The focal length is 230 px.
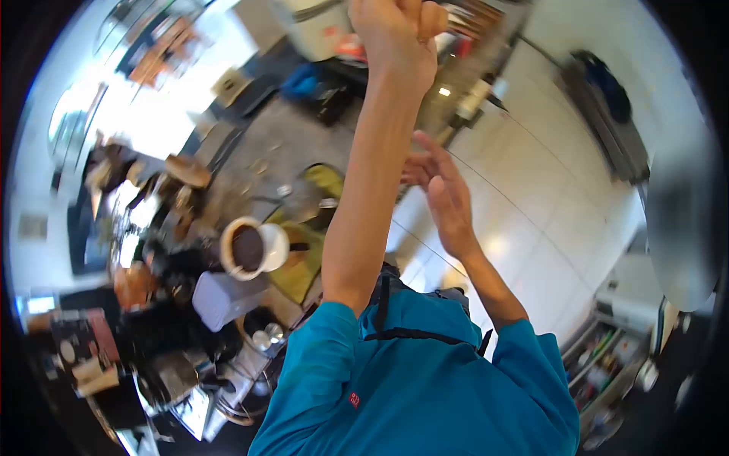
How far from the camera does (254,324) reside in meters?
0.576

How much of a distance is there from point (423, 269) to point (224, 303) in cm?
125.8

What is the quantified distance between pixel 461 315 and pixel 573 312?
1.654m

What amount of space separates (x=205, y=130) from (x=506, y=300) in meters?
1.017

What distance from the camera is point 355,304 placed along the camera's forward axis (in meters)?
0.269

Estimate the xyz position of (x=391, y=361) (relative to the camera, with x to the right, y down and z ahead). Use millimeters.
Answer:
(37, 194, 309)

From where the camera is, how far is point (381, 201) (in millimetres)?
212

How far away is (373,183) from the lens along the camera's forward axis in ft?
0.643

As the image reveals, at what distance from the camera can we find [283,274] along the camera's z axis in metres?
0.581

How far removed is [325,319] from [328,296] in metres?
0.029

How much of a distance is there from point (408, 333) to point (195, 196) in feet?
2.596

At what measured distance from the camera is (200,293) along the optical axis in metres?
0.401

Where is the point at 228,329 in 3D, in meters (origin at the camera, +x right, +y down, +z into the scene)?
(-0.403, 0.287, 0.549)

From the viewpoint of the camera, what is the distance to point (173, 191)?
53.7 centimetres

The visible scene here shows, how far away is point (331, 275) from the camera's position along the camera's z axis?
0.833 ft

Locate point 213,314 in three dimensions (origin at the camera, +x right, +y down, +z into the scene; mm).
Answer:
(-327, 177, 394)

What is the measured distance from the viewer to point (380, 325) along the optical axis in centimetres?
49.6

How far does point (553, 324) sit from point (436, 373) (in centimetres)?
173.4
